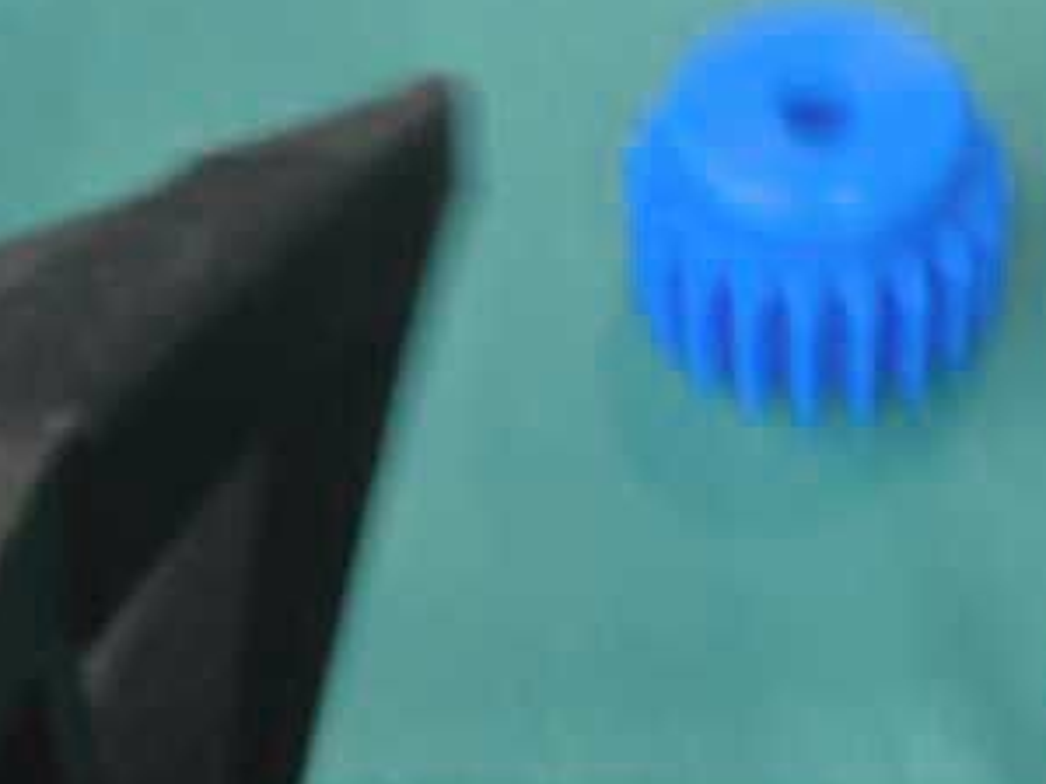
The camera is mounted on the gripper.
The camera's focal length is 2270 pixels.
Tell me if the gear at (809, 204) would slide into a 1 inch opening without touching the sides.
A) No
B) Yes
A) No
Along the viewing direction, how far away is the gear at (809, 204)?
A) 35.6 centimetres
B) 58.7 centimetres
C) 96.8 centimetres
A) 35.6 centimetres
